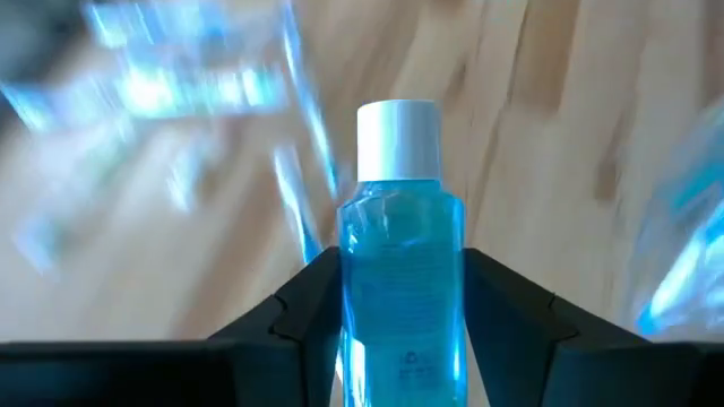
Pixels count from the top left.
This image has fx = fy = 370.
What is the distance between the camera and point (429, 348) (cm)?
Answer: around 9.1 cm
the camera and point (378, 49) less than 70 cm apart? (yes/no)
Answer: yes
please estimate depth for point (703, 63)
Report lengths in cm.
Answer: around 27.9 cm
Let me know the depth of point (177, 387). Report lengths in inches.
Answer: around 1.4 in
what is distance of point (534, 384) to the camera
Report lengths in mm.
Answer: around 65 mm
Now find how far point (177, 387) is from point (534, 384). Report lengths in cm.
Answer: around 5.8 cm
